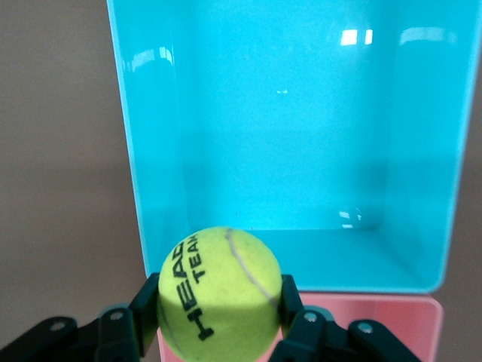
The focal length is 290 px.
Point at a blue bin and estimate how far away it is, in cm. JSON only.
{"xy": [303, 124], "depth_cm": 31.6}
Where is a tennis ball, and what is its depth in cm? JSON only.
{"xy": [220, 277], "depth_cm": 12.6}
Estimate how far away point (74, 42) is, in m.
0.31
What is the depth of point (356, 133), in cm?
31.4
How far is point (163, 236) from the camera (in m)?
0.28
